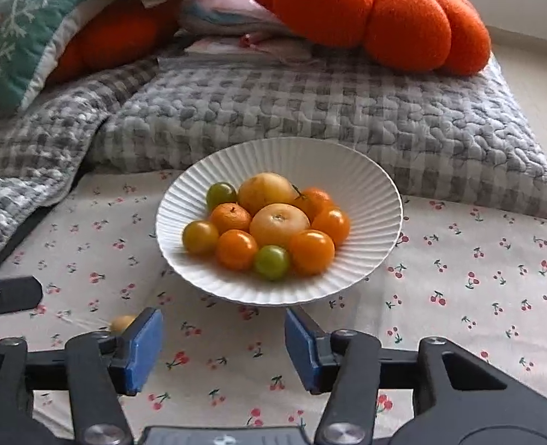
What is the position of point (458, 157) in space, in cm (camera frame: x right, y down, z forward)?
(19.1, -6.5, 38.2)

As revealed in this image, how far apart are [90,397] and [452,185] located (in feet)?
1.298

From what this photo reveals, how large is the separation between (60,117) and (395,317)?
18.00 inches

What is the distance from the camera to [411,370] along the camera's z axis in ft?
0.294

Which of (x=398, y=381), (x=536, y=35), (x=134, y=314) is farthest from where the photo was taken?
(x=536, y=35)

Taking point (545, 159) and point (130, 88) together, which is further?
point (130, 88)

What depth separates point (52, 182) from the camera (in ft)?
1.400

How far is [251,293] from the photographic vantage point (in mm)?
287

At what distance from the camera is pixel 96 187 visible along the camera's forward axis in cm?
46.3

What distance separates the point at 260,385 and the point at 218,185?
0.597 ft

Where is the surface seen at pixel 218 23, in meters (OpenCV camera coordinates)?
(-0.081, -0.321, 0.597)

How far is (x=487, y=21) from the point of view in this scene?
5.977 ft

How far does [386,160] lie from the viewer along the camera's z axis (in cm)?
40.0

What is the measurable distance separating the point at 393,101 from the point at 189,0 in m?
0.408

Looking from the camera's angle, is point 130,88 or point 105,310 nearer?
point 105,310

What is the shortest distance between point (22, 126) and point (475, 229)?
1.900 feet

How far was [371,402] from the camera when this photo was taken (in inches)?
2.69

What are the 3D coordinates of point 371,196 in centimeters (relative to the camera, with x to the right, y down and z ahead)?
(8.9, -2.3, 35.9)

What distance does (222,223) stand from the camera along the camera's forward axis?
337 mm

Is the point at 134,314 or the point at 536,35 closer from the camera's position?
the point at 134,314

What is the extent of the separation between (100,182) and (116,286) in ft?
0.583

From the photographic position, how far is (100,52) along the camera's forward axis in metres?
0.577

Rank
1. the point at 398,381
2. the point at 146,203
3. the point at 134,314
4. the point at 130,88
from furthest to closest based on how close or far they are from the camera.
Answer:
the point at 130,88 → the point at 146,203 → the point at 134,314 → the point at 398,381
